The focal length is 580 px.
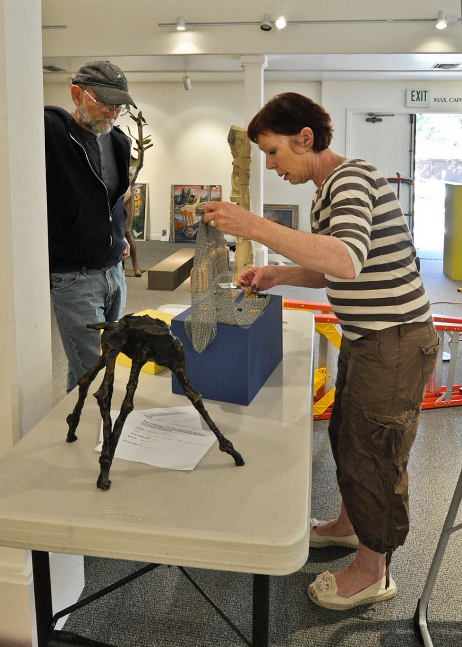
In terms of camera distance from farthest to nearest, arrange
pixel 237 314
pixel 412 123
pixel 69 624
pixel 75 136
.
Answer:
pixel 412 123
pixel 75 136
pixel 69 624
pixel 237 314

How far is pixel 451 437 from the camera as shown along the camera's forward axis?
3.30 meters

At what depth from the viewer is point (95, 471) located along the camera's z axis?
47.4 inches

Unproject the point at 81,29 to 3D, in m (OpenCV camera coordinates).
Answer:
(-1.86, -3.65, 7.20)

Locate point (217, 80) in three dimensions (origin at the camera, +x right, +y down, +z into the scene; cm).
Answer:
(-23, -431, 1030)

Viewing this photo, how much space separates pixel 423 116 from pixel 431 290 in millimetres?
4734

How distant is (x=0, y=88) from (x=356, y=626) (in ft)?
6.21

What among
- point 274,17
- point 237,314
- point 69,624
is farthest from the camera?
point 274,17

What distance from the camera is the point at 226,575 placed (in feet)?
6.91

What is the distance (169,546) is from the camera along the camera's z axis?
1005 mm

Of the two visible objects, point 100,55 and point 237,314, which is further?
point 100,55

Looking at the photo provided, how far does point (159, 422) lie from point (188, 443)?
0.12 meters

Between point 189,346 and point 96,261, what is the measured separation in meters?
0.90

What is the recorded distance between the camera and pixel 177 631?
6.07 ft

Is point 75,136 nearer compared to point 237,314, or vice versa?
point 237,314

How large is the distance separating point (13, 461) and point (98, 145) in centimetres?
147

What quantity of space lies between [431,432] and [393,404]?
1945 mm

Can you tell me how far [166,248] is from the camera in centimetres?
1049

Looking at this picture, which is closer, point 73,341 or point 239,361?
point 239,361

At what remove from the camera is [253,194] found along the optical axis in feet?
24.2

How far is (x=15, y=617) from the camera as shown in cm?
163

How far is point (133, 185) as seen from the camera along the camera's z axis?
759cm

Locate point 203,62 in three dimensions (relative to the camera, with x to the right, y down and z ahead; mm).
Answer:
(-381, -3566, 7941)
